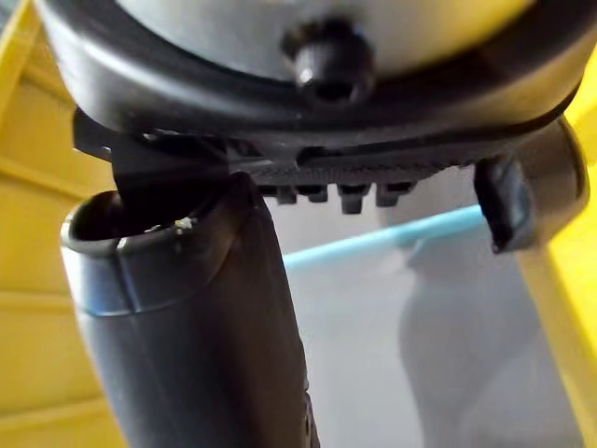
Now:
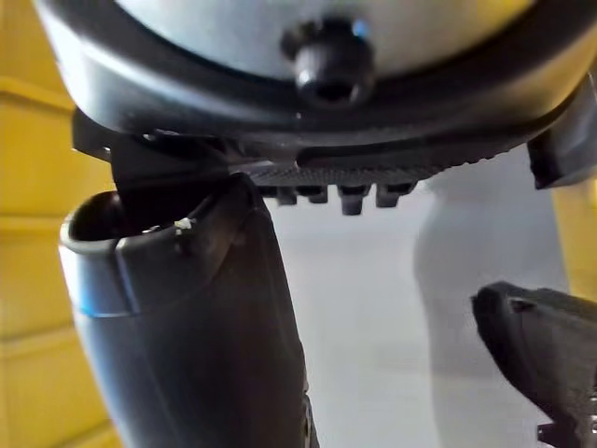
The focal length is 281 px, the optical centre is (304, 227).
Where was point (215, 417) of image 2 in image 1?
on the gripper
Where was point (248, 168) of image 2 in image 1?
on the gripper
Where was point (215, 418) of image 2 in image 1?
on the gripper
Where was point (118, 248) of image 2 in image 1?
on the gripper
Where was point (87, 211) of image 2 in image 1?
on the gripper
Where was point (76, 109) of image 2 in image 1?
on the gripper
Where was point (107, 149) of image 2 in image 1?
on the gripper
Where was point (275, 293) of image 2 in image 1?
on the gripper
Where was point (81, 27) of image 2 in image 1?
on the gripper
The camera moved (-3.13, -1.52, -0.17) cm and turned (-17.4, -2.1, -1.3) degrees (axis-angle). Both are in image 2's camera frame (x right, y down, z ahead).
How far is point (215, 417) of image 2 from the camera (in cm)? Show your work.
Match in image 1: it moves with the camera, so can't triangulate
Depth ~ 6.3 cm
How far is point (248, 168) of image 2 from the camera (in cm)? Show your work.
Match in image 1: it moves with the camera, so can't triangulate
Depth ~ 7.8 cm
